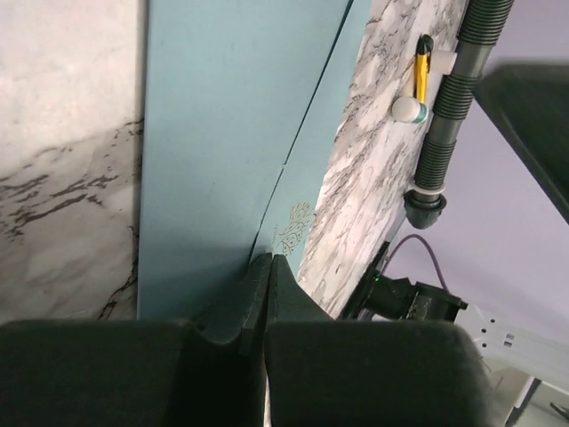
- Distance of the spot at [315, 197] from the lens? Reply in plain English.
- The spot at [315, 197] sits 17.6 cm from the camera.
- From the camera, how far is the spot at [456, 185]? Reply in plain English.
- The camera is separated from the spot at [456, 185] by 71.5 cm.
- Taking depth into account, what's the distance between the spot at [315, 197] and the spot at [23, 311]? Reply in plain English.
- distance from the spot at [315, 197] to the spot at [23, 311] is roughly 13.2 cm
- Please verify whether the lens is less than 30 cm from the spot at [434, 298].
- No
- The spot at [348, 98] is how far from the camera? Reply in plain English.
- The spot at [348, 98] has a depth from the camera of 17.2 cm.
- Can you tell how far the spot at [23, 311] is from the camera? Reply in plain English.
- From where the picture was taken, the spot at [23, 311] is about 6.3 cm away.
